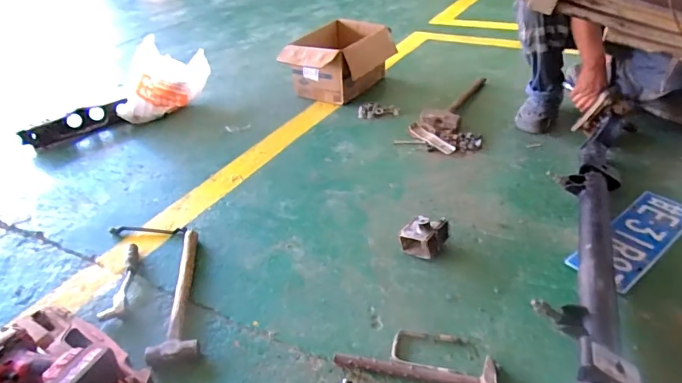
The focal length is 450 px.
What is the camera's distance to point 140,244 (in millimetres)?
1188

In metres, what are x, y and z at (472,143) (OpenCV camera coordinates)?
(0.441, -0.162, 1.519)

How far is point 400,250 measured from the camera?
112.9 cm

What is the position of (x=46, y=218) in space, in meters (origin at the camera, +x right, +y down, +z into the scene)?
(-0.850, 0.077, 1.312)

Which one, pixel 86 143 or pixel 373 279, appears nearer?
pixel 373 279

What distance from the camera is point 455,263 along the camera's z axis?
1087 mm

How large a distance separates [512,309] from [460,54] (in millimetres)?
1563

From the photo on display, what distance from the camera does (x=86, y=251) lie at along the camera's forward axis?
1.22 meters

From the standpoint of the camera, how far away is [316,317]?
99.3cm

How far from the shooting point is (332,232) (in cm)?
121.2

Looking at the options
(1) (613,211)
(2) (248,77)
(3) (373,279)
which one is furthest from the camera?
(2) (248,77)

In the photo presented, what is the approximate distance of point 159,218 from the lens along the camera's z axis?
51.30 inches

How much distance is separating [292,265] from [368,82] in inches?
43.47

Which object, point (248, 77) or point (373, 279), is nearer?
point (373, 279)

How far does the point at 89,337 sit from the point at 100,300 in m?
0.18

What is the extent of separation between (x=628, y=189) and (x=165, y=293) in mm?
1267

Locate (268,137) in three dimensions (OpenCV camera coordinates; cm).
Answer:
(-26.3, -19.6, 165.5)

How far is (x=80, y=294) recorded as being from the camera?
3.533 ft

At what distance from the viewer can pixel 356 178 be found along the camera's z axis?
1407mm

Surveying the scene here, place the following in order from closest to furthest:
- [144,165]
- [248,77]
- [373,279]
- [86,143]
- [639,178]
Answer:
[373,279] < [639,178] < [144,165] < [86,143] < [248,77]

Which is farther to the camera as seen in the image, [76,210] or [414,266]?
[76,210]

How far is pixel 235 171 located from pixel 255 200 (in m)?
0.19

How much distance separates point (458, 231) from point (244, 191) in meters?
0.64
